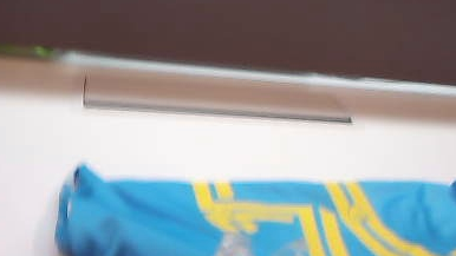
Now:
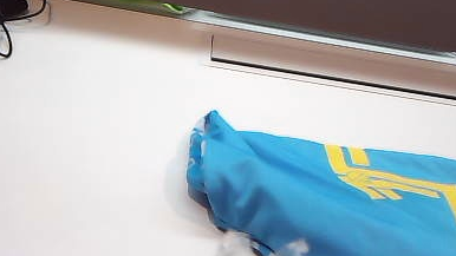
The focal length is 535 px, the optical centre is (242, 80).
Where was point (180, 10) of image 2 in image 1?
[48, 53]
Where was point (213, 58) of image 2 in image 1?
[86, 103]
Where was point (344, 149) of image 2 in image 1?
[211, 185]
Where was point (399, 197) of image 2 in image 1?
[257, 228]
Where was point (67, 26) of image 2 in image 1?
out of view
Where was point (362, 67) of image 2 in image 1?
[232, 97]
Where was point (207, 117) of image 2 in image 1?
[76, 171]
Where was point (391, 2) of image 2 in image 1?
[255, 34]
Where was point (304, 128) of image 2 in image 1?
[175, 167]
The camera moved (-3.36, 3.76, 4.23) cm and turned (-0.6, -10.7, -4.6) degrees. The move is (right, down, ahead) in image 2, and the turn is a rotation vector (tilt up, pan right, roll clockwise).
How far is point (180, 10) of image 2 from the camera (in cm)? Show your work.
In image 1: (48, 53)
Lens distortion: small
Without the rotation = (48, 53) rotated by (0.6, 10.7, 4.6) degrees = (158, 38)
Disparity in y = 38 − 10 = 28 px
Pixels from centre = 38 − 80 = -42 px
Depth = (focal length × move down − pixels from centre × move ahead) / disparity = (535 × 3.76 − (-42) × 4.23) / 28 = (2011.6 − (-177.66)) / 28 = 2189.26 / 28 = 78.2 cm
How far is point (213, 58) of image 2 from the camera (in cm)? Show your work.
In image 1: (86, 103)
Lens distortion: small
Without the rotation = (86, 103) rotated by (0.6, 10.7, 4.6) degrees = (189, 88)
Disparity in y = 88 − 58 = 30 px
Pixels from centre = 88 − 80 = 8 px
Depth = (focal length × move down − pixels from centre × move ahead) / disparity = (535 × 3.76 − 8 × 4.23) / 30 = (2011.6 − 33.84) / 30 = 1977.76 / 30 = 65.9 cm
